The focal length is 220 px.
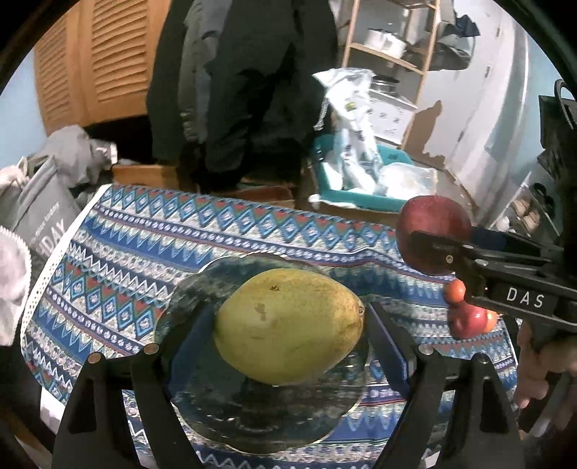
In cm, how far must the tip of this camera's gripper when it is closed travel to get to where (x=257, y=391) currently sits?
16.7

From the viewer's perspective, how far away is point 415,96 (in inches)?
21.91

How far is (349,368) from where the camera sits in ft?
0.775

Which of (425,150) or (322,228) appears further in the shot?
(425,150)

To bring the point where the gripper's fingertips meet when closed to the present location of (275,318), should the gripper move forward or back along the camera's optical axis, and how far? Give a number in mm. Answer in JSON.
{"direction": "back", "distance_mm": 43}

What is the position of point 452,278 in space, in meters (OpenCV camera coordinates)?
(0.342, 0.073, 0.361)

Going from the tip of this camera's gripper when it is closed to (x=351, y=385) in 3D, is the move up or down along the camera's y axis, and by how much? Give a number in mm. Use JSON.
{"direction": "down", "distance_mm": 142}

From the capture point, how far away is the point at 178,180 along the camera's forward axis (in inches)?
28.01

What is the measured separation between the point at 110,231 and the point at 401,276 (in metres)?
0.528

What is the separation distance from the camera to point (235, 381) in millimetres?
219

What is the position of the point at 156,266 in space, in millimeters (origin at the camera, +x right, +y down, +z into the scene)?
(-205, 36, 304)

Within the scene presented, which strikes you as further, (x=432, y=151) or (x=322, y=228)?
(x=432, y=151)

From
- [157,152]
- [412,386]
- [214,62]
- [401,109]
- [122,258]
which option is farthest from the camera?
[401,109]

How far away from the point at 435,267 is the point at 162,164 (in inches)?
32.70

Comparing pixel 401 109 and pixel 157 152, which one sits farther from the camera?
pixel 401 109

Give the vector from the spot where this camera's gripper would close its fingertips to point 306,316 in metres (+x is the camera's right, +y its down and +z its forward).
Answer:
(0.008, -0.005, -0.042)

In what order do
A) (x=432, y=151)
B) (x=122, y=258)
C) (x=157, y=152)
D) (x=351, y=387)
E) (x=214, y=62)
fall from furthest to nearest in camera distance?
(x=432, y=151), (x=157, y=152), (x=214, y=62), (x=122, y=258), (x=351, y=387)

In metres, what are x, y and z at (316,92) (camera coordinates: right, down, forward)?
(0.071, -0.369, 0.448)

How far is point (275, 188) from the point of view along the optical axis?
76.4 centimetres

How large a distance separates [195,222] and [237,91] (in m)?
0.292

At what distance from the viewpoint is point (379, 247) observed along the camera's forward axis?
346 millimetres

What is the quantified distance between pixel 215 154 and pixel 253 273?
1.087 ft

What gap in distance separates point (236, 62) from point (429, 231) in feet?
1.509

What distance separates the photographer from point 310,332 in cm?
8.6

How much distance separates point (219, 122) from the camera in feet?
1.416

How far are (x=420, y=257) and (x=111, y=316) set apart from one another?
38.0cm

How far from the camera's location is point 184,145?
51.6cm
